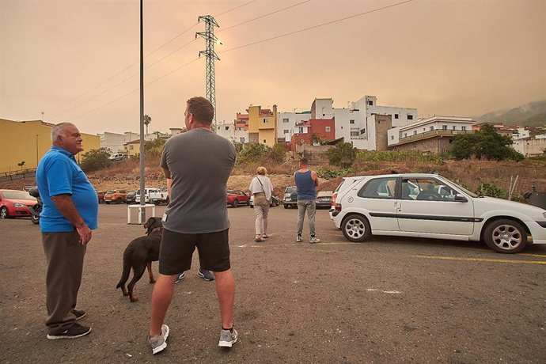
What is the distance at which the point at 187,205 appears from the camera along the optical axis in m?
2.42

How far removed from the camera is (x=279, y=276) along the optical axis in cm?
439

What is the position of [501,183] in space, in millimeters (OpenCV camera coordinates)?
(13147, 68, 17188)

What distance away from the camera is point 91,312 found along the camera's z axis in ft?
10.7

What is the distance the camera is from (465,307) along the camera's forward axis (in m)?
3.29

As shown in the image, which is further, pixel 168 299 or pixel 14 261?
pixel 14 261

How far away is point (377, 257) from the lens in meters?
5.41

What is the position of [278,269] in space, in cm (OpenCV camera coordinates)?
(8, 139, 474)

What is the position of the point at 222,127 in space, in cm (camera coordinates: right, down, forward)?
(-1168, -1278, 6938)

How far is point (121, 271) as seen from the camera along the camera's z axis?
4.81 meters

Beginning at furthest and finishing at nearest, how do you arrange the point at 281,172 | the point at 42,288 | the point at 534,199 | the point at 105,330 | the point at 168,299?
the point at 281,172
the point at 534,199
the point at 42,288
the point at 105,330
the point at 168,299

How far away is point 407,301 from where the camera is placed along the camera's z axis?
3459 mm

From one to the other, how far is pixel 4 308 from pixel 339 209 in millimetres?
5992

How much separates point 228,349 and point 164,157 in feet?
5.55

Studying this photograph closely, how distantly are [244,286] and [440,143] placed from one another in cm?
5050

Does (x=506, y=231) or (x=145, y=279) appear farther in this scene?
(x=506, y=231)

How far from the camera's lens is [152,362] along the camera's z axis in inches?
91.2

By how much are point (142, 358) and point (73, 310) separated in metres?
1.19

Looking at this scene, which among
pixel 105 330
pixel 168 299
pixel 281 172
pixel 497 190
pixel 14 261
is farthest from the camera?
pixel 281 172

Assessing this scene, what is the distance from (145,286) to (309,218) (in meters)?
3.71

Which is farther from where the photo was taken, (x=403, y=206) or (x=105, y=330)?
(x=403, y=206)

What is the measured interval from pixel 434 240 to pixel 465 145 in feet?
129

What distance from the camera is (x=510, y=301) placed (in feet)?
11.2
